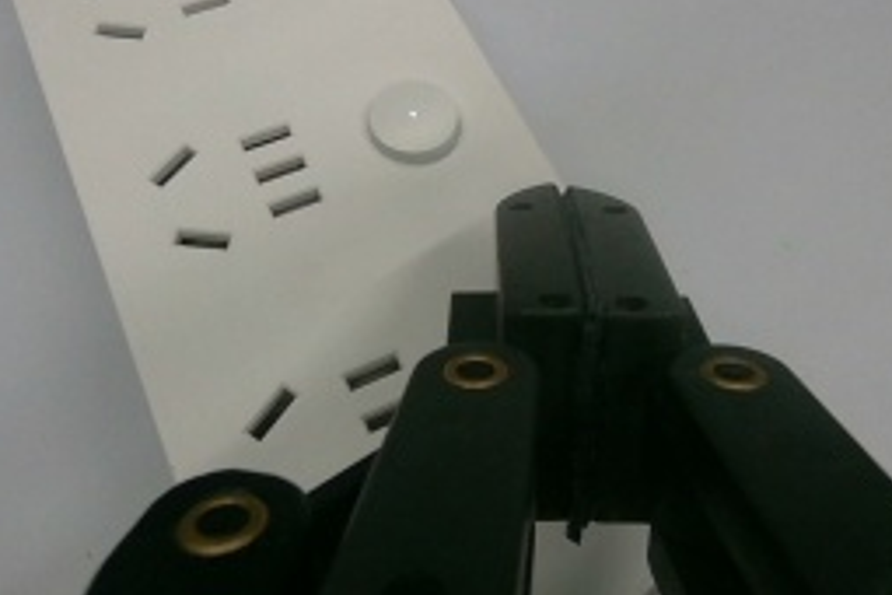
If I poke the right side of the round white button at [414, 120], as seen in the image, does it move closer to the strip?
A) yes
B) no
A
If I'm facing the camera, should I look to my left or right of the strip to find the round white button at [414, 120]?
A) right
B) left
B
